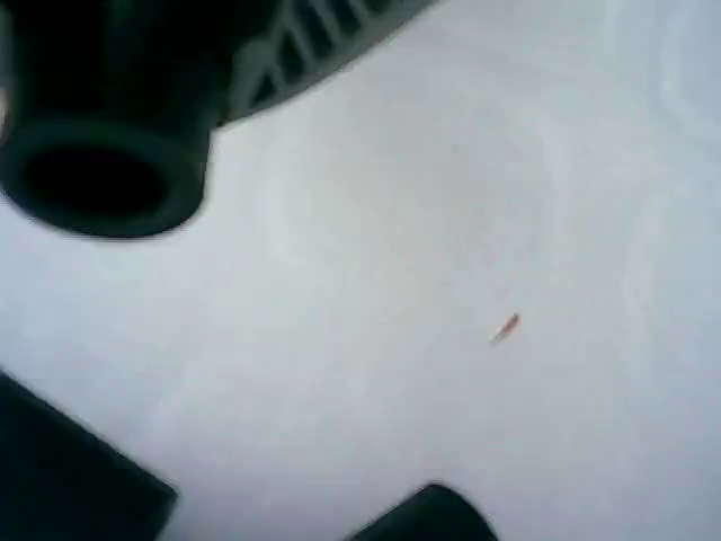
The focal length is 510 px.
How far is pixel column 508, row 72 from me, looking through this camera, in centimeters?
16.3 cm.
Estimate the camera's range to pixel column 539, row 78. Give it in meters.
0.164 m.
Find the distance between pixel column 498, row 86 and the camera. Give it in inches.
6.5 in.
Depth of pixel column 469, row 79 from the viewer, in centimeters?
16.4 cm.
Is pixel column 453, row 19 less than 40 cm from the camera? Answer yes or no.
Yes.
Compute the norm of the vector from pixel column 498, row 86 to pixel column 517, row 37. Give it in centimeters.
1.5 cm.
